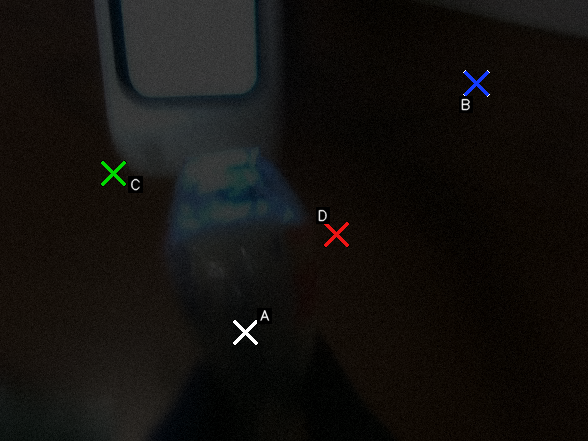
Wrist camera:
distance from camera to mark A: 68 mm
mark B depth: 282 mm
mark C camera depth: 238 mm
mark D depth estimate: 257 mm
